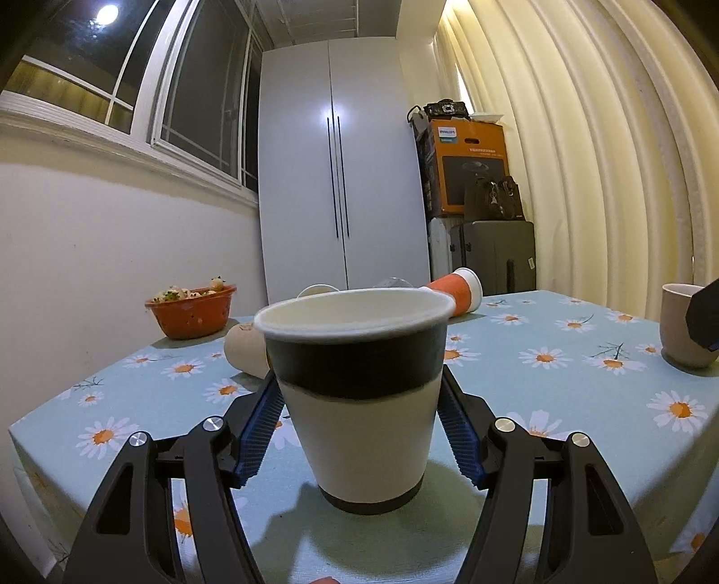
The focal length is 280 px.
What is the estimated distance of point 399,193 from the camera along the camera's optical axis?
1572 millimetres

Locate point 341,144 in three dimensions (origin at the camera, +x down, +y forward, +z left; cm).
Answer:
(-96.3, 152.0, 11.9)

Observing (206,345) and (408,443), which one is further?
(206,345)

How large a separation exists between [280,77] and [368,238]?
1.359 metres

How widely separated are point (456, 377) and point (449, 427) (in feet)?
0.470

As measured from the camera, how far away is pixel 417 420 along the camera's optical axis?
0.287 feet

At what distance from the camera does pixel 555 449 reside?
64mm

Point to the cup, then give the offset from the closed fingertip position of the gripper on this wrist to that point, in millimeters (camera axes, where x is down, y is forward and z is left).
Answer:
(360, 395), offset (-7, -54, 0)

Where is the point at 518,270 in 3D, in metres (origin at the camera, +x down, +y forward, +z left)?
(-0.139, 1.123, -0.722)

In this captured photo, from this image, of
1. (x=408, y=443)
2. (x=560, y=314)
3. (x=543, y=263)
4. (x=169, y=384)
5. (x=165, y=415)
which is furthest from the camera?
(x=543, y=263)

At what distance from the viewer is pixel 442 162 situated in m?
1.274

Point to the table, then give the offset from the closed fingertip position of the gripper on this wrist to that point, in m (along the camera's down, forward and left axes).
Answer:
(562,404), offset (0.039, 0.017, -0.143)

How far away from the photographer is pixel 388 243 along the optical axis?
162.4cm

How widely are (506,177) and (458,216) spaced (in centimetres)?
34.5

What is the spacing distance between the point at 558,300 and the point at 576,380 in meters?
0.334

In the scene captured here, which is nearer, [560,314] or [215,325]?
[560,314]

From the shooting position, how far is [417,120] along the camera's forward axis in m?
1.382

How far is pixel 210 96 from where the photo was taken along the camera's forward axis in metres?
0.989

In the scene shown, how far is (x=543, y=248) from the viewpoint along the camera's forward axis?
1.060 metres
